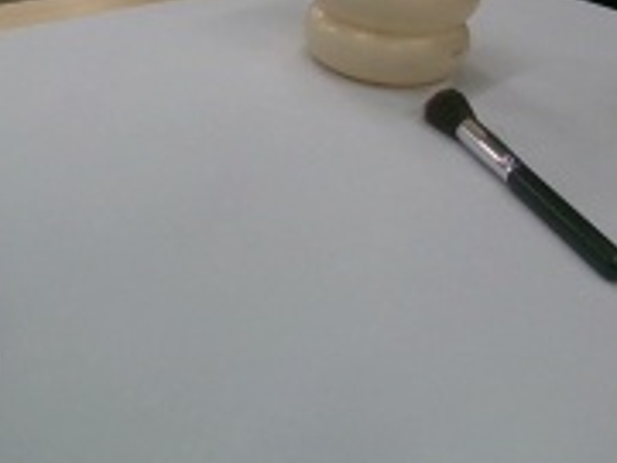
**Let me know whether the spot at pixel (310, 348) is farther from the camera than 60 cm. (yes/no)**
No.

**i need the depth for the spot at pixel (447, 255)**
30.7 cm.

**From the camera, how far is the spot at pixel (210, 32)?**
48.1 cm.

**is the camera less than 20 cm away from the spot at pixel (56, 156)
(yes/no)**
No.

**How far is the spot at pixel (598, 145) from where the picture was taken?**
40.7 cm.

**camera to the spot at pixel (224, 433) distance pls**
21.9 cm.

